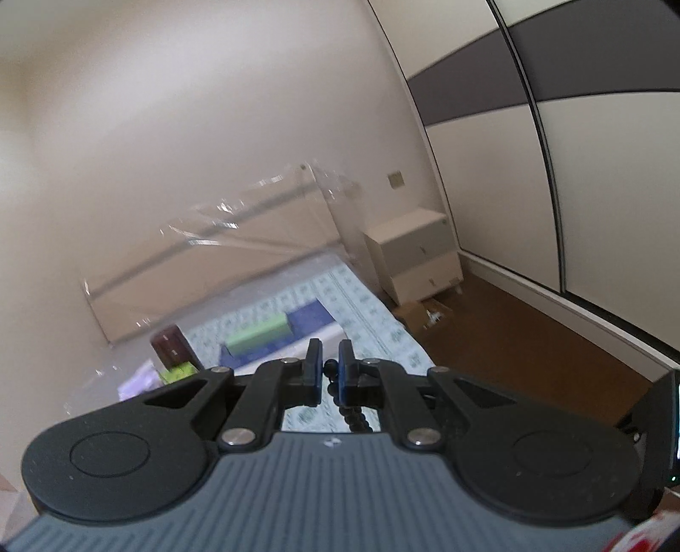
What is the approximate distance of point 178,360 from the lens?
843 mm

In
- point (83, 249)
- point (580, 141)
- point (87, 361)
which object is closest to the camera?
point (580, 141)

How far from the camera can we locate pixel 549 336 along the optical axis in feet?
3.58

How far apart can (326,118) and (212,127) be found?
61.5 cm

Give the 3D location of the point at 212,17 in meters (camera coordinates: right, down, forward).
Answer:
(-0.690, -1.459, 1.291)

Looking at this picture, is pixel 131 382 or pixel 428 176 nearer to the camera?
pixel 131 382

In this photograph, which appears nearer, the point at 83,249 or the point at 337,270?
the point at 337,270

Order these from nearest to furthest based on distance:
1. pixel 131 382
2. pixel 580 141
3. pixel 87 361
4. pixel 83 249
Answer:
pixel 131 382
pixel 580 141
pixel 87 361
pixel 83 249

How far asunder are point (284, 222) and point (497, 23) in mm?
1347

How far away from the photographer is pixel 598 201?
748mm

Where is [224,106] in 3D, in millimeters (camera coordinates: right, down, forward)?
(-572, -869, 1456)

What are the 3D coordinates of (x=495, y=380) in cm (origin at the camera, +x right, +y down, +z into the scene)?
(63.3, 43.0, 105.2)

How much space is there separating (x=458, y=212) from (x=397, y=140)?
0.54 meters

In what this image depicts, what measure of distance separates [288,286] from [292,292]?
0.388 feet

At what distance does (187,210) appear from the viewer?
60.77 inches

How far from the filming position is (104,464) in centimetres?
4.1

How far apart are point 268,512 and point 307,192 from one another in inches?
63.96

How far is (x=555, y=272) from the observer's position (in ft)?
3.59

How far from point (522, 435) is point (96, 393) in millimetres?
1553

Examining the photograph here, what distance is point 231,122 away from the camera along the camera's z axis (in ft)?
4.88

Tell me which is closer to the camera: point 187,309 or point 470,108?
point 470,108

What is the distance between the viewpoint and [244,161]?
1548 mm

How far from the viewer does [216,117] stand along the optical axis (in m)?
1.47
